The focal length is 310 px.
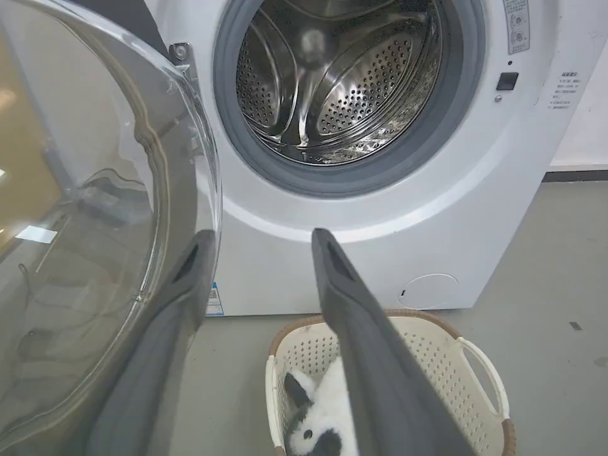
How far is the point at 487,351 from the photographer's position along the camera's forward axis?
2.115 ft

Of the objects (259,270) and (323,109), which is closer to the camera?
(259,270)

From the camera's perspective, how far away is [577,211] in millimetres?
1006

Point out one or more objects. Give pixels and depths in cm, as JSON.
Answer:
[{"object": "drum", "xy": [335, 82], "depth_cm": 75.7}]

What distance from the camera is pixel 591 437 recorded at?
20.51 inches

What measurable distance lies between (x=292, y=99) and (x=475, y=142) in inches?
17.82

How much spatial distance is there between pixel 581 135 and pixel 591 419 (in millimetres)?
880

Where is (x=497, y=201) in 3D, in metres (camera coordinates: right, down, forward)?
(0.299, -0.042, 0.511)

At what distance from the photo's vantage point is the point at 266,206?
50.7 cm

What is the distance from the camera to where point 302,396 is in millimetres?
520

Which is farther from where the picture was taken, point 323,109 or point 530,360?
point 323,109

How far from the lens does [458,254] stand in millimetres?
582

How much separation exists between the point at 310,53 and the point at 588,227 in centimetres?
92.5

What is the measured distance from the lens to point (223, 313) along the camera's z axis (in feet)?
2.14

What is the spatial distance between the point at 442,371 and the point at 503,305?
0.31 meters

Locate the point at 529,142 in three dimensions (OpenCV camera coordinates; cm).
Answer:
(30.8, -11.8, 44.7)

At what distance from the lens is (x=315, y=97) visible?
76.9 centimetres

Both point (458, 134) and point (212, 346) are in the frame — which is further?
point (212, 346)
